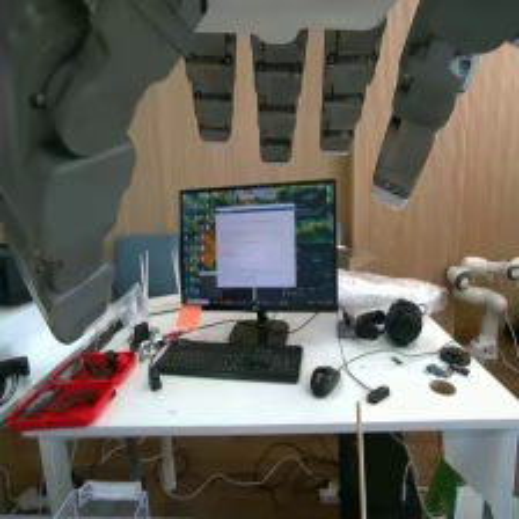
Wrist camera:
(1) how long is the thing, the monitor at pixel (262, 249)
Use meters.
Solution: 0.525 m.
